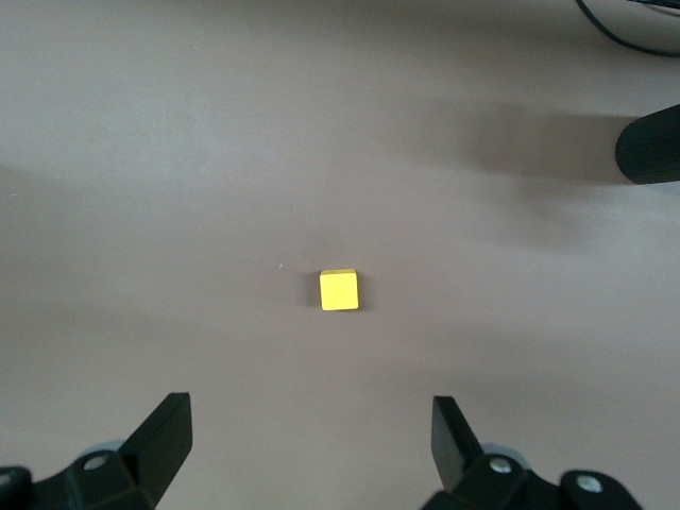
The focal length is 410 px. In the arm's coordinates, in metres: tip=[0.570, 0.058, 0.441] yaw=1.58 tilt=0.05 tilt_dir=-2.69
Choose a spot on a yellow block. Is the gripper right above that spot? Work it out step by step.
Yellow block: at (338, 282)
Going straight down, the gripper lands at: (338, 280)
Gap right in the picture ~ 0.000 m
Gap up in the picture ~ -0.002 m
Picture right, in the arm's axes = (cos(yaw), sin(yaw)) = (cos(1.58), sin(1.58)) = (-0.009, 1.000)
Picture up, in the arm's axes = (-sin(yaw), cos(yaw)) = (-1.000, -0.009)
Move = gap right * picture right + gap up * picture up = 0.000 * (-0.009, 1.000) + (-0.002) * (-1.000, -0.009) = (0.002, 0.000) m
Target = tip + move = (0.570, 0.058) + (0.002, 0.000) = (0.572, 0.058) m
Length of the move = sqrt(0.002**2 + 0.000**2) = 0.002 m
Lined up (within 0.02 m)? 0.002 < 0.02, so yes
